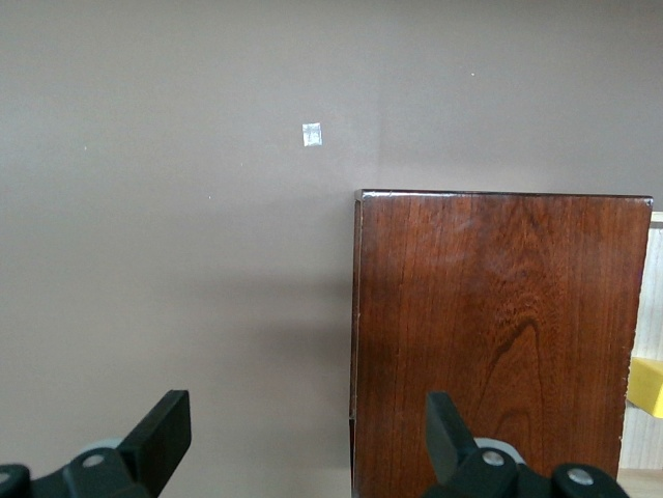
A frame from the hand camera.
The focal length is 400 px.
(1) Estimate the distance between the camera and the spot at (17,169).
Solution: Maybe 21.4 inches.
(2) Estimate the distance between the camera and the spot at (60,331).
Solution: The depth is 22.6 inches.
(3) Tell me the distance from the camera to the spot at (570,225).
Solution: The camera is 13.8 inches from the spot at (570,225).
